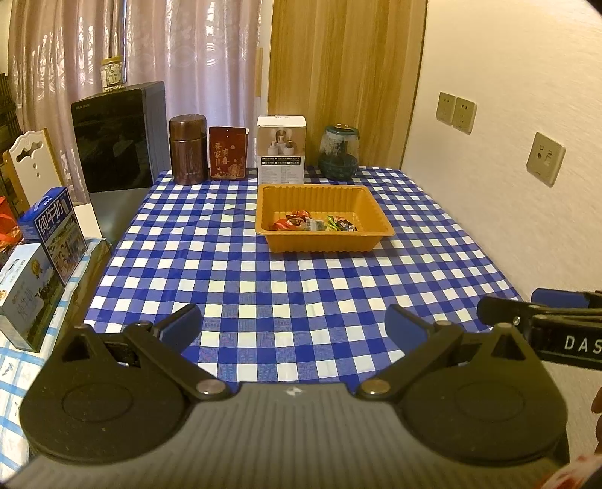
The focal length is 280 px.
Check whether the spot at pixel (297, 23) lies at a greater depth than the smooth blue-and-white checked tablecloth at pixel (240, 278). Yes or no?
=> Yes
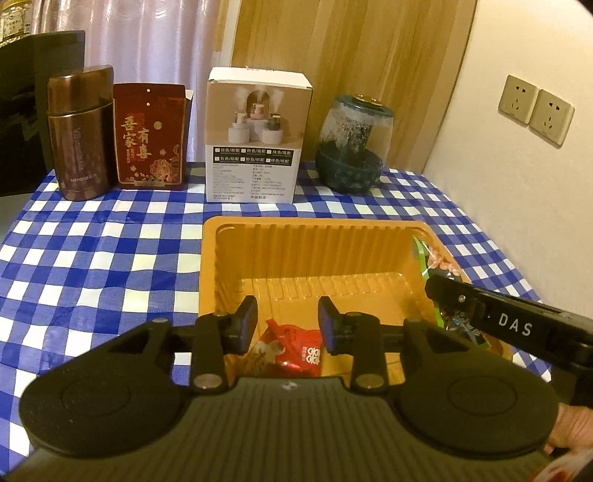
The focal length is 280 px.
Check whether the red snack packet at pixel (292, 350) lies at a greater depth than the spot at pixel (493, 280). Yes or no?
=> No
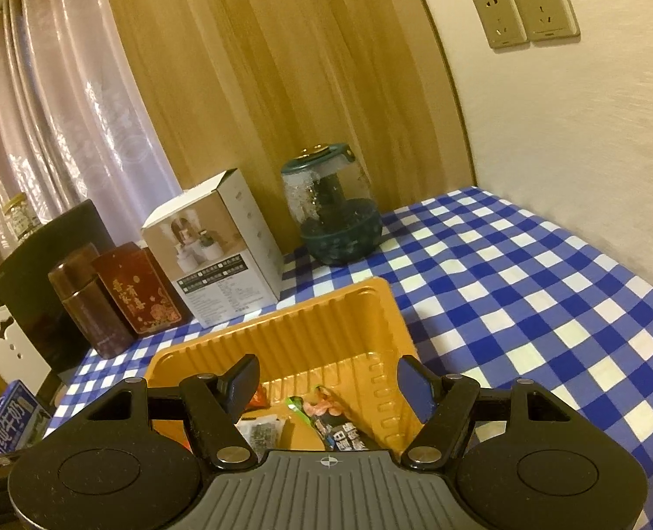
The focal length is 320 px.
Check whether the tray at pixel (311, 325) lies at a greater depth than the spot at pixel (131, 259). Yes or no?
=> No
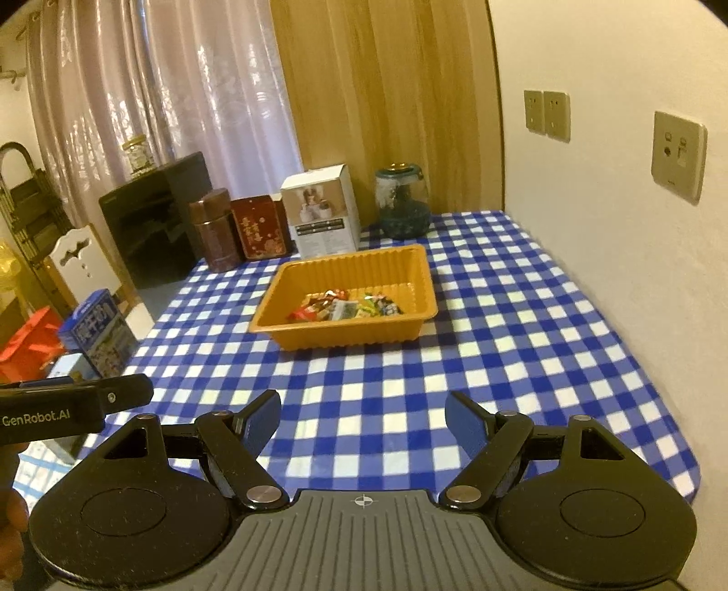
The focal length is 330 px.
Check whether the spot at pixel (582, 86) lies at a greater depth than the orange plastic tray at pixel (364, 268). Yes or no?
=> No
